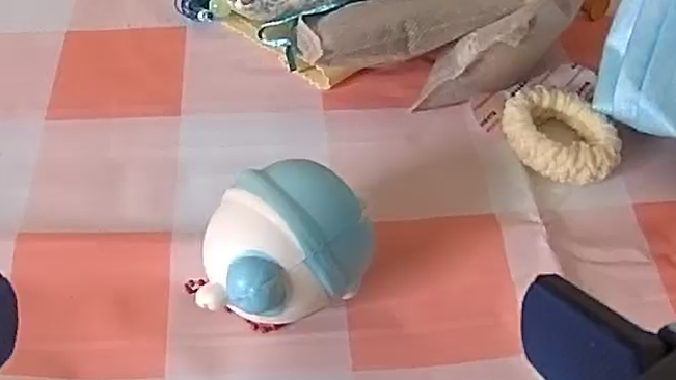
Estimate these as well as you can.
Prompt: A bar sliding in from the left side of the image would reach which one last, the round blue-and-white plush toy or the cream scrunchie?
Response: The cream scrunchie.

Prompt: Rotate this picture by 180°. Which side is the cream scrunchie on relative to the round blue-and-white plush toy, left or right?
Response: Left.

